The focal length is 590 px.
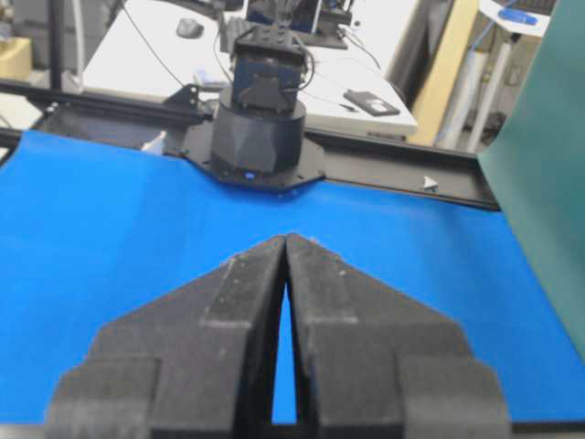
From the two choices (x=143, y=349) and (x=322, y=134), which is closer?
(x=143, y=349)

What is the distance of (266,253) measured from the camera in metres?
0.137

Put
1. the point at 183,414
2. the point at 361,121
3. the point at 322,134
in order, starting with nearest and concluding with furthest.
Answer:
the point at 183,414
the point at 322,134
the point at 361,121

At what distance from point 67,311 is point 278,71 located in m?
0.324

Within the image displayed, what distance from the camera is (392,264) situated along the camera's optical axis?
642 millimetres

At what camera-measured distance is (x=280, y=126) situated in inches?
26.18

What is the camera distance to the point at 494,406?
78mm

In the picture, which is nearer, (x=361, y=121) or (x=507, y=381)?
(x=507, y=381)

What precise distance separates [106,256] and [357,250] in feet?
0.874

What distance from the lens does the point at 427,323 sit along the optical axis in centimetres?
9.4

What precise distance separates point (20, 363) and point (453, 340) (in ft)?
1.372

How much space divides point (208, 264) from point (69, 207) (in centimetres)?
17.4

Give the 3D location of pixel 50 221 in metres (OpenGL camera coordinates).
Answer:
(-0.237, 0.006, -0.590)

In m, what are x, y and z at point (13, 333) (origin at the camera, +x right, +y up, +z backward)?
(-0.212, -0.081, -0.457)

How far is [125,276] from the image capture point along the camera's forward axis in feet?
1.731

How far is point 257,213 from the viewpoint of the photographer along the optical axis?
0.648 metres

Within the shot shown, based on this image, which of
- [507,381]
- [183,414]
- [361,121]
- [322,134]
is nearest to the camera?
[183,414]

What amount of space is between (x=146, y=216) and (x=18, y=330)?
0.189 meters

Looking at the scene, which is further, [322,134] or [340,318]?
[322,134]

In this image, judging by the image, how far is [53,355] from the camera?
0.442 metres

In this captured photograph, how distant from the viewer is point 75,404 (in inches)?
3.08

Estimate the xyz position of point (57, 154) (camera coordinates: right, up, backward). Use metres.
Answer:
(-0.277, 0.089, -0.711)

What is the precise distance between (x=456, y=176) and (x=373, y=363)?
80.1 cm
